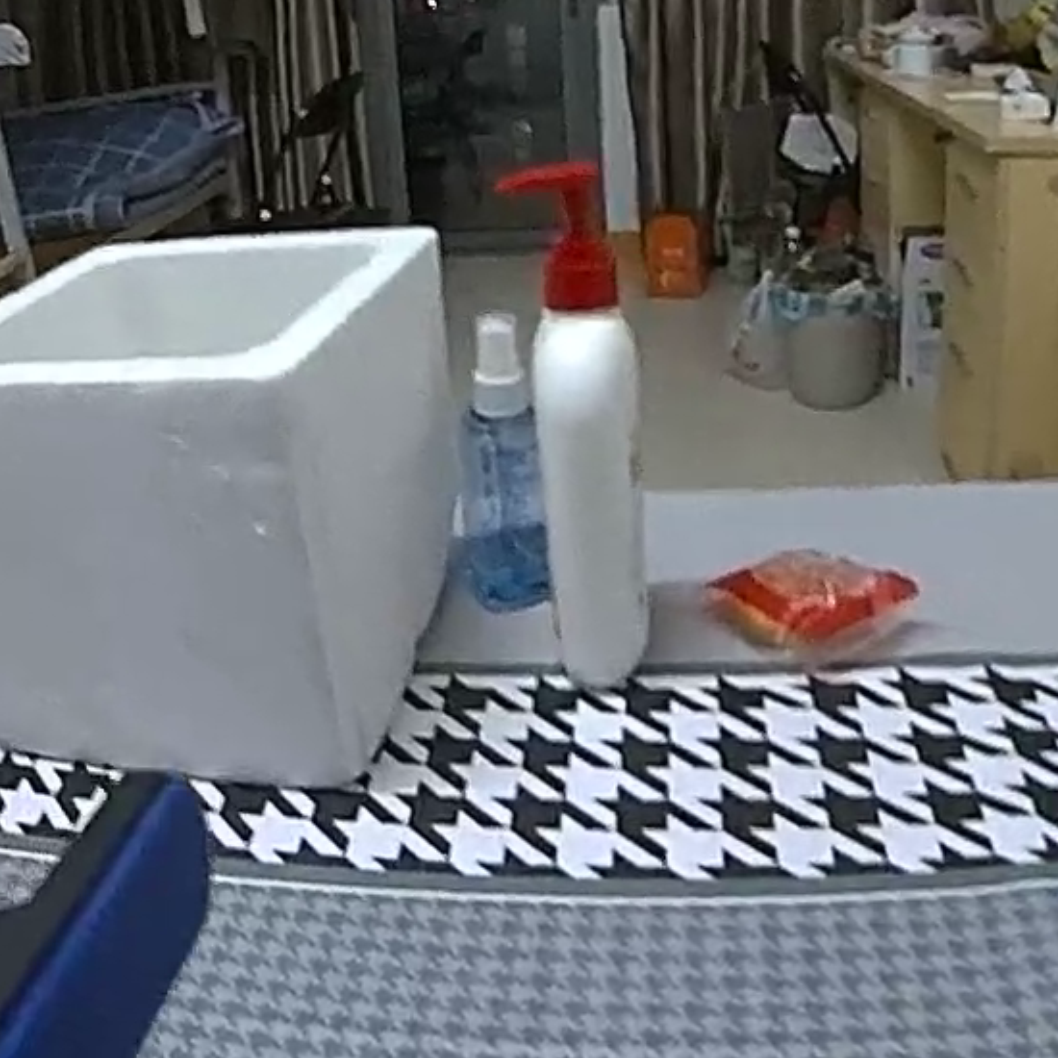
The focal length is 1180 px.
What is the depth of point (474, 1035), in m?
0.302
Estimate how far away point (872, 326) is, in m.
2.655
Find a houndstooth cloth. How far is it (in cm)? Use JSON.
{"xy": [662, 995], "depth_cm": 31.7}
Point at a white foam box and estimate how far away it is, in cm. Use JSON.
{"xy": [176, 495], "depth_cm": 35.5}
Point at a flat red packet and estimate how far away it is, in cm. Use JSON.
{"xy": [810, 595], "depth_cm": 47.9}
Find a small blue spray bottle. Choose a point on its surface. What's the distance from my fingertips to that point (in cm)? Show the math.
Where the fingertips would meet: pixel (671, 782), depth ≈ 12.9 cm
Small blue spray bottle: pixel (499, 495), depth ≈ 50.3 cm
Ahead = object depth - fingertip depth = 50.3 - 12.9 = 37.4 cm
Right of the fingertips ≈ -7.1 cm
Down from the fingertips ≈ -2.0 cm
Total distance = sqrt(ahead^2 + right^2 + down^2) = sqrt(37.4^2 + (-7.1)^2 + (-2.0)^2) = 38.1 cm
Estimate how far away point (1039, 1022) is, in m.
0.296
